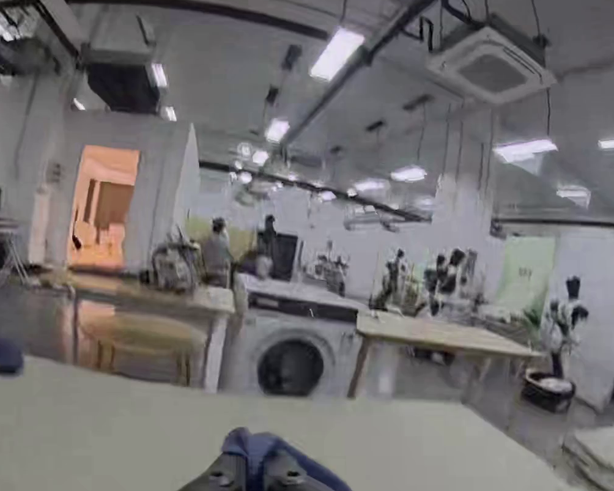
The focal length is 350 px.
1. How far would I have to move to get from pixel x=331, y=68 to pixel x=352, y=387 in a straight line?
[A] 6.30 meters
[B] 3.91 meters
B
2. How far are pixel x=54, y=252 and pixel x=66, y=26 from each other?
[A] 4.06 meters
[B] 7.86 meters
A
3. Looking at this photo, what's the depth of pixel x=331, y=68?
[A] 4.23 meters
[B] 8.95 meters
A
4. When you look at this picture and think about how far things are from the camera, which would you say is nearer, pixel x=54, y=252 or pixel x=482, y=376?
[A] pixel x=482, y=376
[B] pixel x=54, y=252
A
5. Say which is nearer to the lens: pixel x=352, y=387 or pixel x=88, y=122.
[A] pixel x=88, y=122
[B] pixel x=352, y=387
B
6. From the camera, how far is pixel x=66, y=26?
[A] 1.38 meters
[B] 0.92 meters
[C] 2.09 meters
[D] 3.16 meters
D
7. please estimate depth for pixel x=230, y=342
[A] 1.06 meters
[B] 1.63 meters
B
